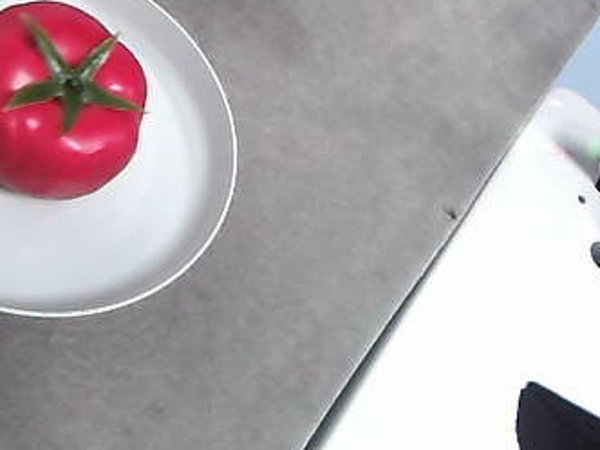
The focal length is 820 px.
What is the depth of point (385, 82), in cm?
48.8
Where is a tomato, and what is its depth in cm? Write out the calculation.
Pixel: (47, 89)
Endpoints: (30, 194), (66, 4)
Apparent size = sqrt((66 - 30)^2 + (194 - 4)^2) = 193 px
True size: about 8.2 cm
Depth = focal length * true size / apparent size = 820 * 8.2 / 193 = 34.8 cm
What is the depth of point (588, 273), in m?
0.48
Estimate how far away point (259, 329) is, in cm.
38.7
